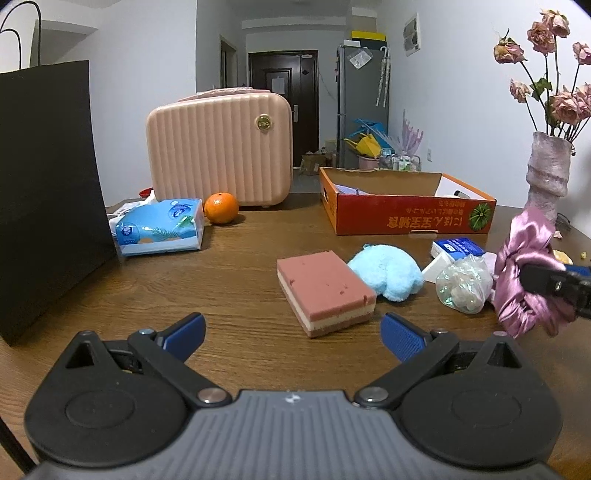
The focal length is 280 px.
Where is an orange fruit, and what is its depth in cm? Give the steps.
Location: (220, 207)
Endpoints: (221, 192), (221, 224)
Size in the image = 224 - 192 = 32 px
True size ≈ 5.8 cm
Distance = focal length * true size / size in the image = 280 * 5.8 / 32 = 50.8 cm
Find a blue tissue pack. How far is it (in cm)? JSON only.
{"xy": [169, 225], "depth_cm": 38.1}
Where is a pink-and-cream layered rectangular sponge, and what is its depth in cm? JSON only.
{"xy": [329, 299], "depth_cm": 25.0}
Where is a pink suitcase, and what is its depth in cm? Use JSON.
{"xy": [228, 139], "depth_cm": 49.5}
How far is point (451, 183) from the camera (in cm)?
58.4
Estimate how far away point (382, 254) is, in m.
0.311
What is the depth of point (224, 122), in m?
0.479
